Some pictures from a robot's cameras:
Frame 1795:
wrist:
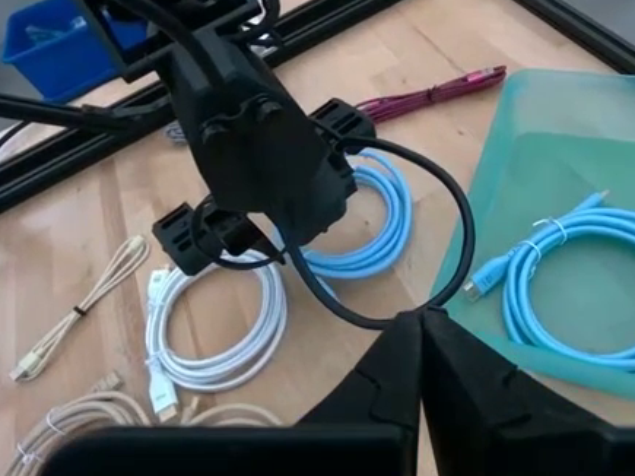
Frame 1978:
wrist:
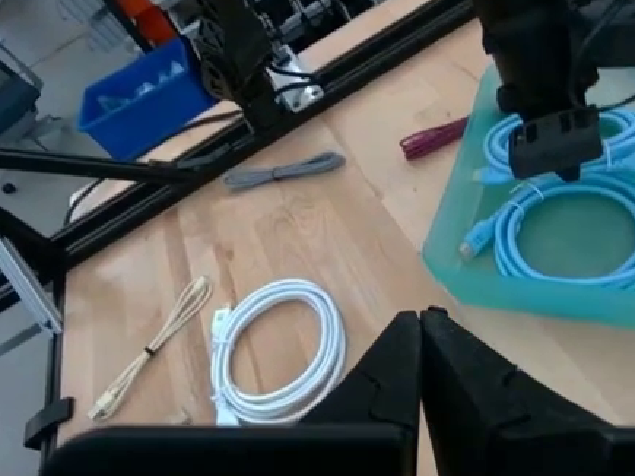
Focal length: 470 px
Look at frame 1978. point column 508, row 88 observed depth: 32.9 cm
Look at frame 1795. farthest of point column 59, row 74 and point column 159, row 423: point column 59, row 74
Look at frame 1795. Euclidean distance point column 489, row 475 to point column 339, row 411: 2.1 cm
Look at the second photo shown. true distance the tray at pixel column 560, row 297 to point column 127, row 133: 223.4 cm
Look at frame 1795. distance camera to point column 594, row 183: 39.3 cm
